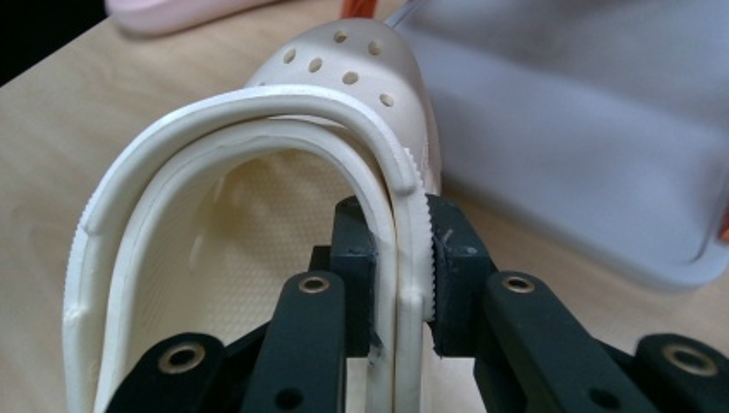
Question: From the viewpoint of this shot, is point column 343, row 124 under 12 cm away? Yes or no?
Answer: yes

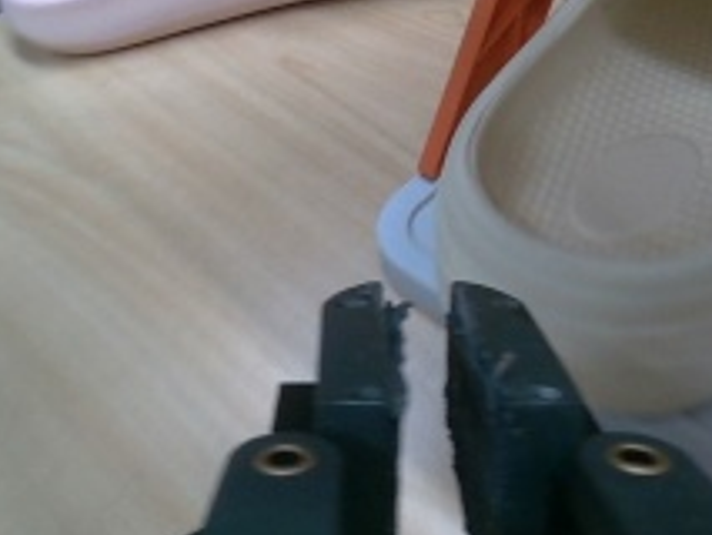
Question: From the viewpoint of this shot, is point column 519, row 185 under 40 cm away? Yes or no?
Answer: yes

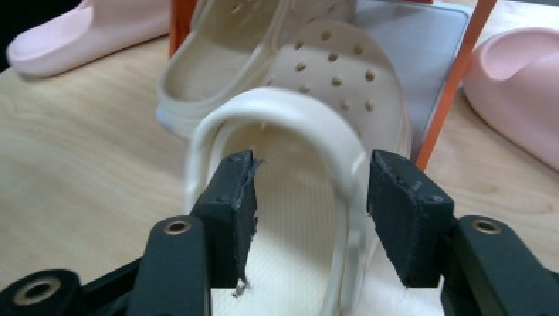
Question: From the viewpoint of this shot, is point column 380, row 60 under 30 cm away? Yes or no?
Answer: yes

